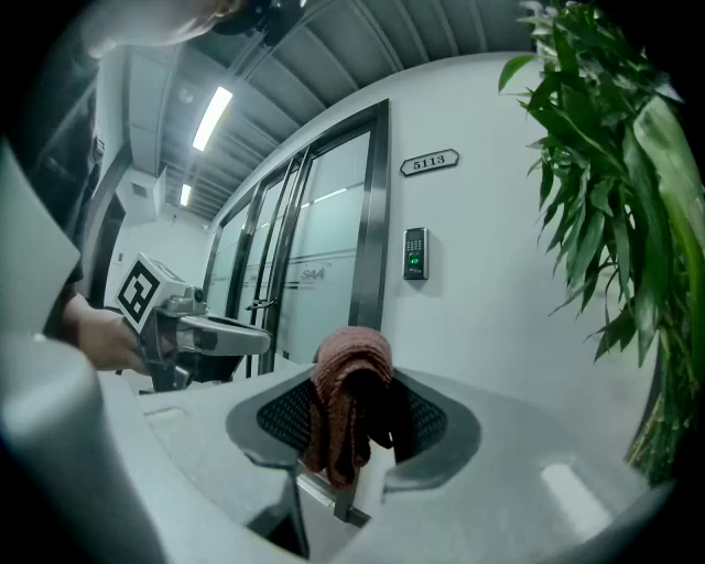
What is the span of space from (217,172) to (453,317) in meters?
4.32

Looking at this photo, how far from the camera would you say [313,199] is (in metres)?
1.14

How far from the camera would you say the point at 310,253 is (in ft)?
3.32

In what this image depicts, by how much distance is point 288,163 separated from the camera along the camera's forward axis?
153.3cm

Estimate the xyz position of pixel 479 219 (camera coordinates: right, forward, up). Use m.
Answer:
(0.428, 0.469, 0.212)

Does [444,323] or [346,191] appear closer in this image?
[444,323]

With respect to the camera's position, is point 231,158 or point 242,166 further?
point 242,166

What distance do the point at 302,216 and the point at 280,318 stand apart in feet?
2.48

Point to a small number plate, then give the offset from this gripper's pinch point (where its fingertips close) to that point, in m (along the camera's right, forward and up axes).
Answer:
[429, 161], offset (0.344, 0.508, 0.595)

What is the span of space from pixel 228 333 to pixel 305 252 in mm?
944

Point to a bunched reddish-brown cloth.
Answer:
(350, 384)

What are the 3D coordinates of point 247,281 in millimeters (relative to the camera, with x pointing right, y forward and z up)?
(-1067, 1504, 6)

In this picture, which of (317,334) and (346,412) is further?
(317,334)

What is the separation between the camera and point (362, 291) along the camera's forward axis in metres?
0.64

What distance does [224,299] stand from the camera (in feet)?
6.53

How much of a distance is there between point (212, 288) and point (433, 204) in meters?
3.66

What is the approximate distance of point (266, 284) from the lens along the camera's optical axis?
3.756 feet

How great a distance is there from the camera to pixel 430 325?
0.50 meters

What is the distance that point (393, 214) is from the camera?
670mm
